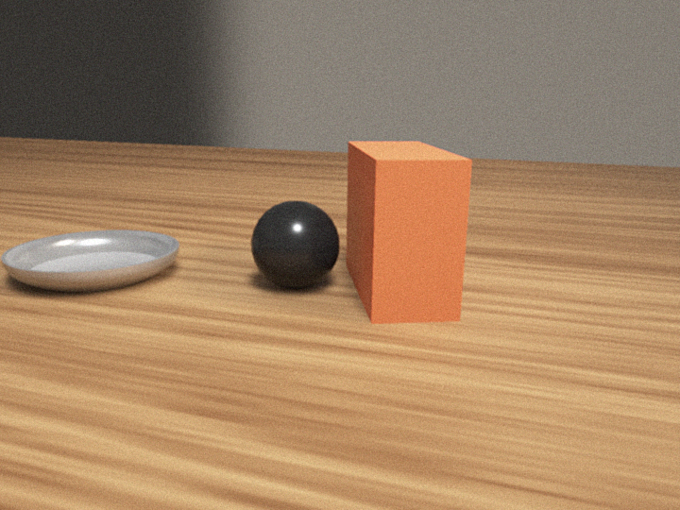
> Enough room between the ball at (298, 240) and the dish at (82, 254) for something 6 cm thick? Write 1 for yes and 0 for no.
0
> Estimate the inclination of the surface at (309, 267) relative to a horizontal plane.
approx. 74°
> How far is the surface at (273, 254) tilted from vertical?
approx. 1°
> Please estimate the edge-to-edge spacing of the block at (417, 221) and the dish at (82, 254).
approx. 8 cm
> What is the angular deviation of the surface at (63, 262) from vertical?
approx. 89°
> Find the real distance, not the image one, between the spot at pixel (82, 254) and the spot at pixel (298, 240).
approx. 13 cm
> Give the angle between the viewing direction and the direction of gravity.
approx. 75°
